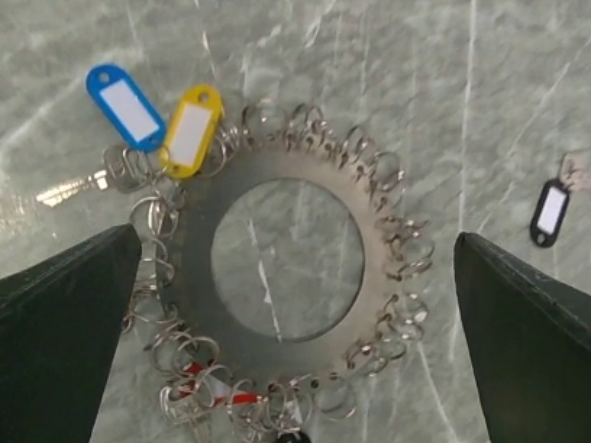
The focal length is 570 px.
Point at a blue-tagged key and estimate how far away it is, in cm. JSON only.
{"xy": [116, 91], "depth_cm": 27.8}
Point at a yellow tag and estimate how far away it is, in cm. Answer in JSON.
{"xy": [199, 109], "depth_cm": 28.7}
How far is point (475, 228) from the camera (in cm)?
35.1
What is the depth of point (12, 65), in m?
0.266
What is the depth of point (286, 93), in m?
0.317
